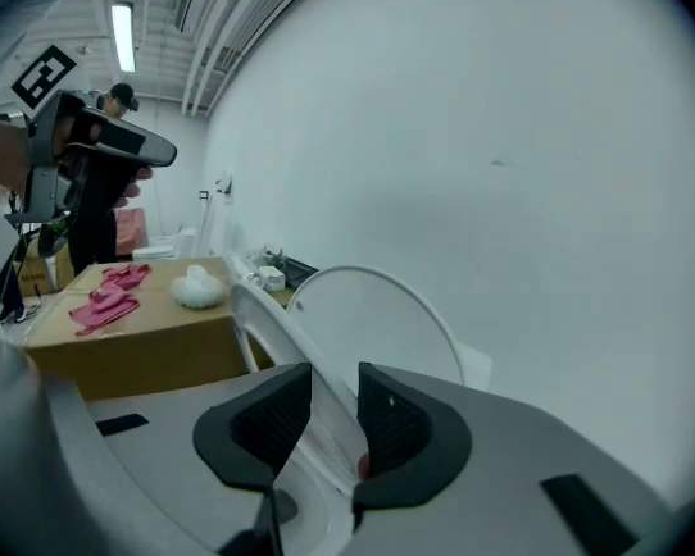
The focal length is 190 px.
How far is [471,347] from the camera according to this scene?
0.350 m

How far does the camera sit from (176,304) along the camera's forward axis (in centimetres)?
36.9

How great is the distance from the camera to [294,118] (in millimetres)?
668

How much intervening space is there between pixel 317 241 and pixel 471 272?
458 millimetres

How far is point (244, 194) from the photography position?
105.6cm

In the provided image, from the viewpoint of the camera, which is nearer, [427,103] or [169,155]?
[169,155]

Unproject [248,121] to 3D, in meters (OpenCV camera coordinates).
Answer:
(-0.667, -1.092, 1.004)

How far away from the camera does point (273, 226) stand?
2.692 ft

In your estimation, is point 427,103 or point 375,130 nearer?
point 427,103

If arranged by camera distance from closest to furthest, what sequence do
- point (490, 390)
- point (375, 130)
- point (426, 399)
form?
point (426, 399) < point (490, 390) < point (375, 130)

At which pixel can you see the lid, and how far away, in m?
(382, 315), 0.242 m

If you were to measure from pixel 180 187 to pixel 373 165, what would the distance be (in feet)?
10.104

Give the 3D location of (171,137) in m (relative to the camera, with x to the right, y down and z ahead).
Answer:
(-2.530, -2.058, 1.756)

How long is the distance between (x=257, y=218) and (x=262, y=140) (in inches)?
17.87

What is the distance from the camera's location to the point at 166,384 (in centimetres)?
29.5

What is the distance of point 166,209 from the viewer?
1975 millimetres

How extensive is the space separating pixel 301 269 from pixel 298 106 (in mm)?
713

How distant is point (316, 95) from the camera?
1.877 feet
